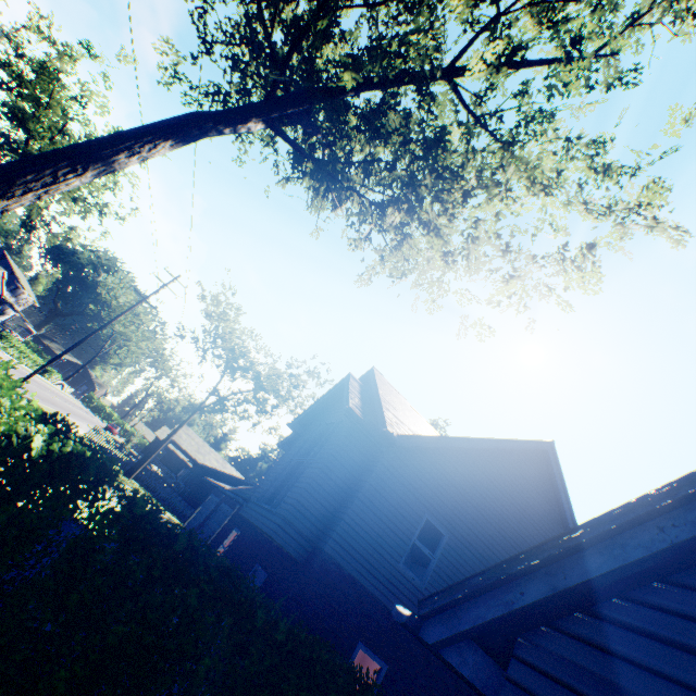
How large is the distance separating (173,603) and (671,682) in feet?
15.9

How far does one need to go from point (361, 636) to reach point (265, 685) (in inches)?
192

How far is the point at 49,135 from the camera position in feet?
102

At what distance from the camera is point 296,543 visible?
8.86m

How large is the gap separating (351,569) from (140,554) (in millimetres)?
6069

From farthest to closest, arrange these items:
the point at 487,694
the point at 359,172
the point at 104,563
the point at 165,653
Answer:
1. the point at 359,172
2. the point at 165,653
3. the point at 104,563
4. the point at 487,694

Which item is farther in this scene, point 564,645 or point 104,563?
point 104,563

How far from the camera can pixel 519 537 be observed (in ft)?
37.8

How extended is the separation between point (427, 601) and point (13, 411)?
16.9 feet

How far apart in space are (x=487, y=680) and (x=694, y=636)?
1.72 meters

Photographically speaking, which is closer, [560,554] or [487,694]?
[560,554]

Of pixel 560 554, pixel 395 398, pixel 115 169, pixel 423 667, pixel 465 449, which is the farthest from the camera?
pixel 395 398

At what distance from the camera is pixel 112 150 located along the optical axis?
5.32 m

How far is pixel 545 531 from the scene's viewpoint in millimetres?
12148

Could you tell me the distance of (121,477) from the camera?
81.8 ft

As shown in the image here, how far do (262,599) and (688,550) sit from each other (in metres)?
5.82

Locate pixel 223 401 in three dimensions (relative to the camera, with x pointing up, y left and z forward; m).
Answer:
(-4.91, 11.36, 31.75)

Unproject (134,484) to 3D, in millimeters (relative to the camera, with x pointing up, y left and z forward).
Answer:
(-10607, 16608, 27047)

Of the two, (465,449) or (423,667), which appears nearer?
(423,667)

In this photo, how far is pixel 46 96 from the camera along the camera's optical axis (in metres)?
31.0

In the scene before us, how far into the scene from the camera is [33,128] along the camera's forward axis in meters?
27.2

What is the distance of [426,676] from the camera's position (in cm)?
893

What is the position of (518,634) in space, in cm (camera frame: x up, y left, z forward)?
(-248, -147, 302)
